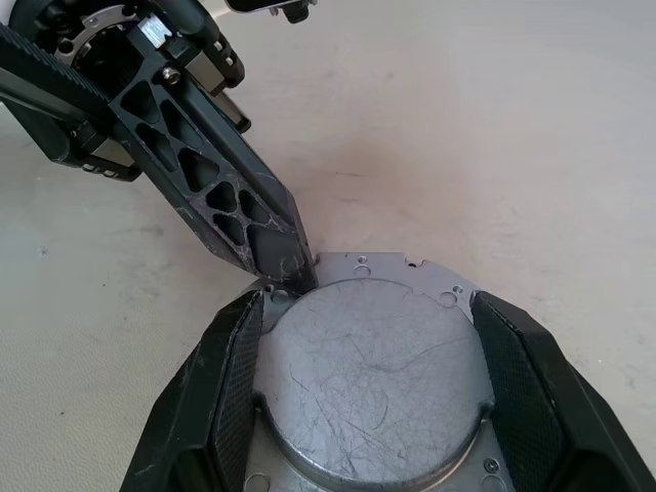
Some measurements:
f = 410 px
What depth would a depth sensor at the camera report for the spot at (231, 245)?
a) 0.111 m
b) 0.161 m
a)
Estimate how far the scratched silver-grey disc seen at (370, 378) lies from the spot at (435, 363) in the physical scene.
0.015 m
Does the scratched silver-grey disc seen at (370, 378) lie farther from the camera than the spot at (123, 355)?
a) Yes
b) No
b)
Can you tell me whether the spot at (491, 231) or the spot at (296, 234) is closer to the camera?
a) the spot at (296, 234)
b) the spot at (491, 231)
a)
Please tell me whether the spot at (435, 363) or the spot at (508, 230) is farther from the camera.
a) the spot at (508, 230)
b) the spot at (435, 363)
a)
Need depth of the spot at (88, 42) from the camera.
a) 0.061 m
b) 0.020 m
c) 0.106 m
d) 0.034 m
c)
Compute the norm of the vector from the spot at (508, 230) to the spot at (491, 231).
0.007 m
